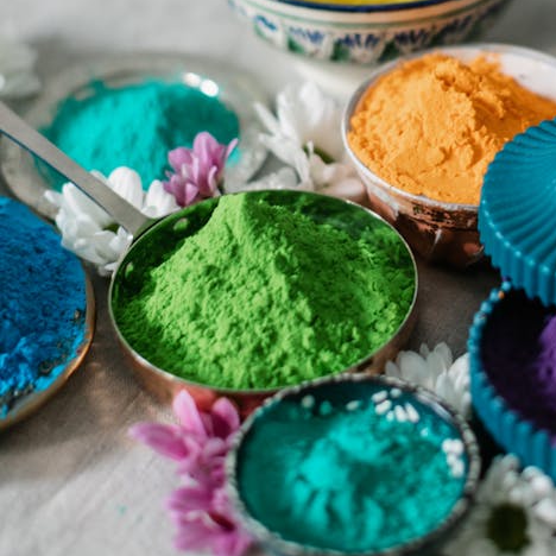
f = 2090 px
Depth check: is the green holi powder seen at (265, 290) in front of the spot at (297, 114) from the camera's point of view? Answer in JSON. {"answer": true}
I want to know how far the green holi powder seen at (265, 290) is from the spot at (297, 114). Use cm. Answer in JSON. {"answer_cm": 12}
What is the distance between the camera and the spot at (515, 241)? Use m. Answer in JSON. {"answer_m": 0.64}
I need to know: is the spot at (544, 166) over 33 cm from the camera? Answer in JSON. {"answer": true}
